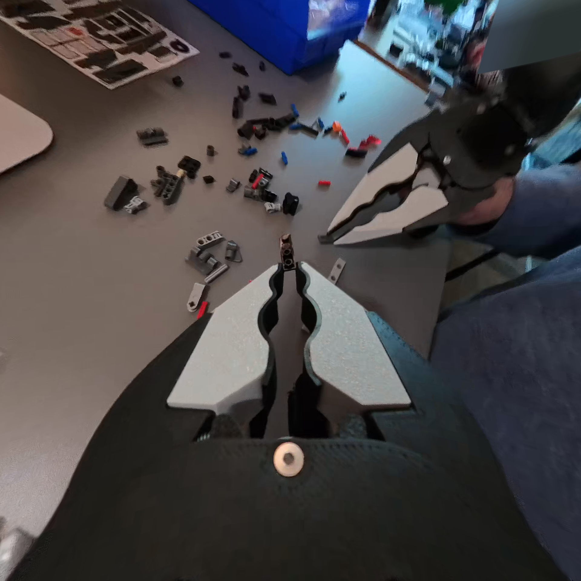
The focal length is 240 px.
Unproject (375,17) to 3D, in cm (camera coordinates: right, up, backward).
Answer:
(46.3, 148.2, -132.1)

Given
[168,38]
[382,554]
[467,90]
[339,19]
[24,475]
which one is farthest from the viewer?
[467,90]

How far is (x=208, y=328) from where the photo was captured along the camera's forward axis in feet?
0.29

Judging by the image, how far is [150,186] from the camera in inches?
8.92

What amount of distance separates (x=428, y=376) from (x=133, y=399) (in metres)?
0.08

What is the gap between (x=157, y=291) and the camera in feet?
0.62

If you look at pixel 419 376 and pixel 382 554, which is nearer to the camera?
pixel 382 554

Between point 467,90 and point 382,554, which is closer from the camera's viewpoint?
point 382,554

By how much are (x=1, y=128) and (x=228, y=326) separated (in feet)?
0.95

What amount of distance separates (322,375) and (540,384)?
0.17 m

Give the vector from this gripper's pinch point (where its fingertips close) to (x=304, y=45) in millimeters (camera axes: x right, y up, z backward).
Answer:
(19, 314, -176)

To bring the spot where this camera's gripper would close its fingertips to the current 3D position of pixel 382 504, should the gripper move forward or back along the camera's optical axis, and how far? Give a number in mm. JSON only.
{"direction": "back", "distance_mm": 108}

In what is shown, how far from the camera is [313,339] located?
8.3 centimetres

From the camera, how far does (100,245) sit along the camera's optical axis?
0.630ft

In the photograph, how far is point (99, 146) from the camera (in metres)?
0.23

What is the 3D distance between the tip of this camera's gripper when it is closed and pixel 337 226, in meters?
0.12

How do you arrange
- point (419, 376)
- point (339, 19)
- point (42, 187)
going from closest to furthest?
1. point (419, 376)
2. point (42, 187)
3. point (339, 19)

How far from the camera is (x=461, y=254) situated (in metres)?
1.83

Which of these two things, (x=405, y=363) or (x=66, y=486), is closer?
(x=405, y=363)

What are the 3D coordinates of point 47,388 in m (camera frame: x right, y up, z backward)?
(-0.149, -0.060, -0.149)

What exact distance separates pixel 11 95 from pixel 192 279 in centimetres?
24.3

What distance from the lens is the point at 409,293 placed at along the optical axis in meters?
0.26

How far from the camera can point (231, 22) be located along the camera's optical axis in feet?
1.18

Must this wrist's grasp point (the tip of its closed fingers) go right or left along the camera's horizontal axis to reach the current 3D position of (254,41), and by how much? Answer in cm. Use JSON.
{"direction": "left", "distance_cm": 5.5}

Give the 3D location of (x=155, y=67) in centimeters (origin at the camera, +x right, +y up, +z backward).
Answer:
(-16.3, 26.8, -29.3)

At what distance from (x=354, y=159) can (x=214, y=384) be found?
13.91 inches
